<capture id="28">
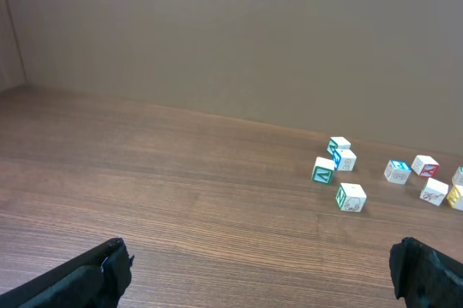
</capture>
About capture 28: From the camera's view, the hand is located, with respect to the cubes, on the left.
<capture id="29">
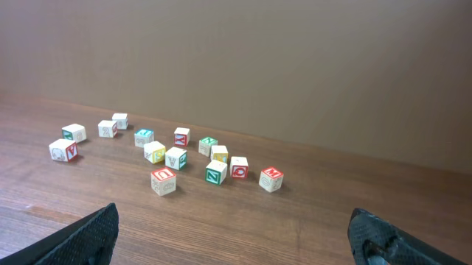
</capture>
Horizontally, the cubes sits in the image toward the left.
